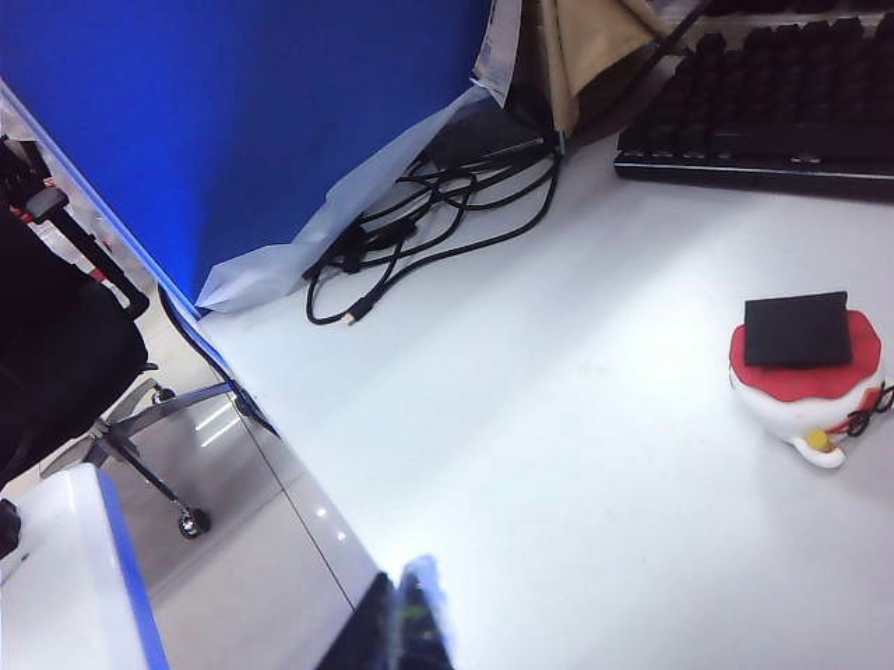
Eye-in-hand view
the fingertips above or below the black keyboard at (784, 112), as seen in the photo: below
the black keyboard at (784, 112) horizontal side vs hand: right
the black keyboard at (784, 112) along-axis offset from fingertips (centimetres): 33
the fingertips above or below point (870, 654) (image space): above
